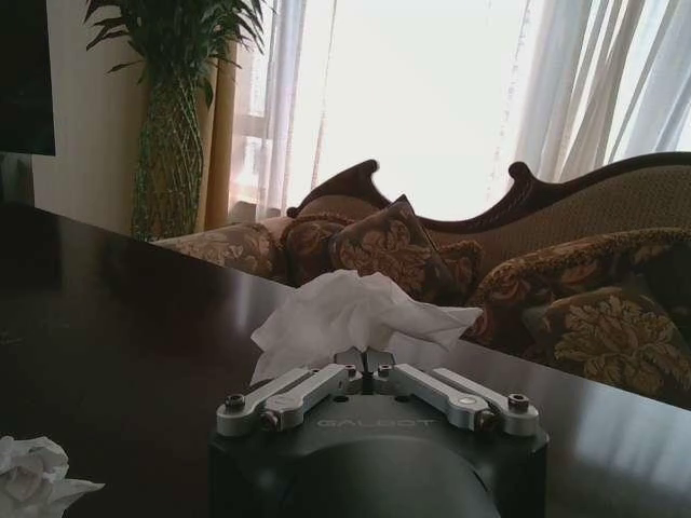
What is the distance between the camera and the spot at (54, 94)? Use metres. About 2.13 m
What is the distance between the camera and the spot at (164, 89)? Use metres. About 1.79 m
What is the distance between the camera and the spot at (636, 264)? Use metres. About 1.13 m
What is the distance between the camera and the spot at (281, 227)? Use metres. About 1.64 m
